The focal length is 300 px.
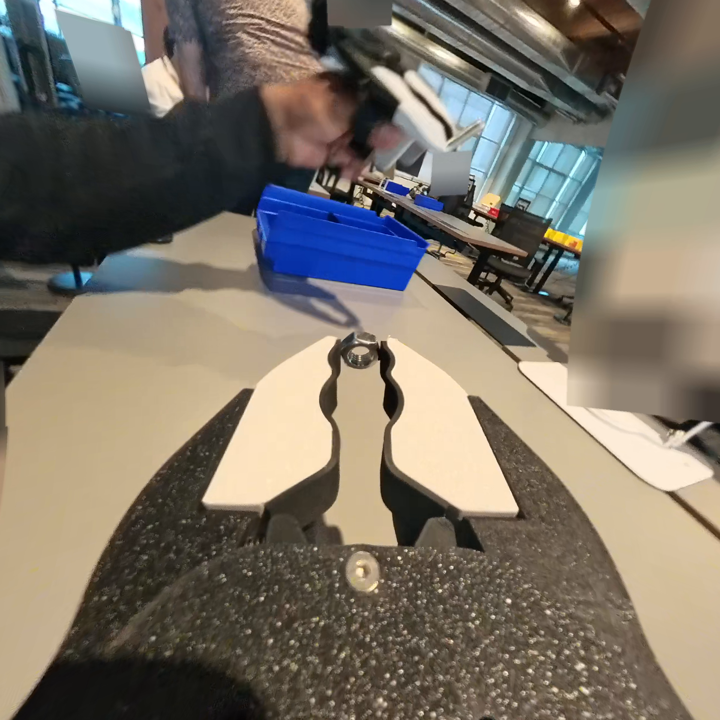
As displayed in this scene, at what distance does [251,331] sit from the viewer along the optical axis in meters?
0.357

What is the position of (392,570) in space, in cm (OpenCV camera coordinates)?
(0.5, 3.4, 4.9)

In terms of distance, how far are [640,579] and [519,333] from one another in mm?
452

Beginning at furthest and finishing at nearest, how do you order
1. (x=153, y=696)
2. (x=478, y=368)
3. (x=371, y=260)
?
(x=371, y=260) → (x=478, y=368) → (x=153, y=696)

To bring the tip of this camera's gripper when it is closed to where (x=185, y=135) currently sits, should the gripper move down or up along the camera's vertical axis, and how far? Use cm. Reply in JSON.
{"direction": "up", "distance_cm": 19.0}

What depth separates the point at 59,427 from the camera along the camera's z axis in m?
0.204

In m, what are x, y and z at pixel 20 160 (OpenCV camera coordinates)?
(-0.277, -0.163, 0.246)

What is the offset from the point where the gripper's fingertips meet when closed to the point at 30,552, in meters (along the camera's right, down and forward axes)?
(-0.164, 0.107, 0.008)

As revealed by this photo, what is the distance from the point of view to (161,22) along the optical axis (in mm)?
1901

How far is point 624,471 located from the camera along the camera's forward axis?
339mm

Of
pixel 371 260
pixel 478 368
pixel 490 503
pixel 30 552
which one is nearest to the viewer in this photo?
pixel 490 503

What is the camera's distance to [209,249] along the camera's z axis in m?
0.513

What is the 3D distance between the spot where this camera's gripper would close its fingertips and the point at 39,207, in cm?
32.0

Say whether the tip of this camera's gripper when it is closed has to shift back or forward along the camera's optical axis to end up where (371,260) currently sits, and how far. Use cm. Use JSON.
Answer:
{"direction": "forward", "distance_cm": 40.5}

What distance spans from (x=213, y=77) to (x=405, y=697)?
156.8 cm

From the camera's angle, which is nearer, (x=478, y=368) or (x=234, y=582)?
(x=234, y=582)

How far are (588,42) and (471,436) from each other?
6.790m

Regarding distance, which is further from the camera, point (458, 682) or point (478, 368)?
point (478, 368)

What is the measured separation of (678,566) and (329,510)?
0.990 feet

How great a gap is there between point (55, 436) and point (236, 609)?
23.9 centimetres

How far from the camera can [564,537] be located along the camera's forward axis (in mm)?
57

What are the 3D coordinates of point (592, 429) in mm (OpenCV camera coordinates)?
(297, 89, 385)

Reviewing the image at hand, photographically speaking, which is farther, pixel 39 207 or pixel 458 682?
pixel 39 207

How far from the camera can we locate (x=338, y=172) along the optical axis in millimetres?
357

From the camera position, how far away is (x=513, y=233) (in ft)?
11.392

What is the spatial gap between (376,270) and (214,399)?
1.308ft

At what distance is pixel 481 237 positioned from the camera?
2598 mm
